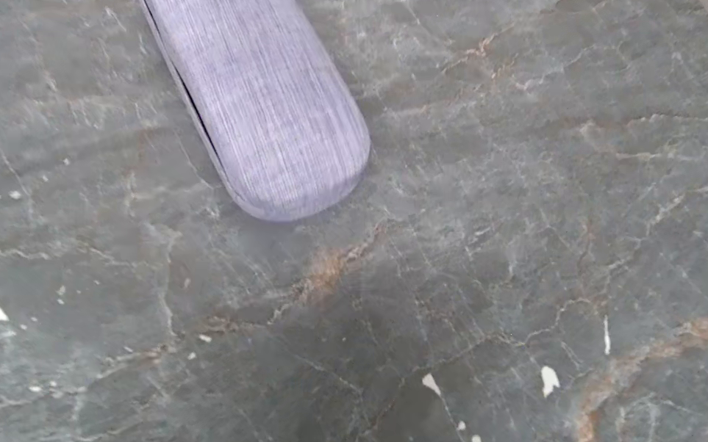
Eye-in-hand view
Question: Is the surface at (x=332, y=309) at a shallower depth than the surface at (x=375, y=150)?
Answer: Yes.

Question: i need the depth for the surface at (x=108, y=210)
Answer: 20.2 centimetres.

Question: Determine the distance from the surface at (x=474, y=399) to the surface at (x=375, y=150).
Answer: 10.9 centimetres.

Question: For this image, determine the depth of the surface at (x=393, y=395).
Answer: 18.9 centimetres.

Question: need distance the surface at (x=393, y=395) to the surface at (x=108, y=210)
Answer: 13.4 centimetres.

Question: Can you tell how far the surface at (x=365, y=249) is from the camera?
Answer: 21.2 centimetres.

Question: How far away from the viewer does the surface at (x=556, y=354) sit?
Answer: 20.5 centimetres.

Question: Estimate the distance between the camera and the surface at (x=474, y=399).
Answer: 19.3 centimetres.

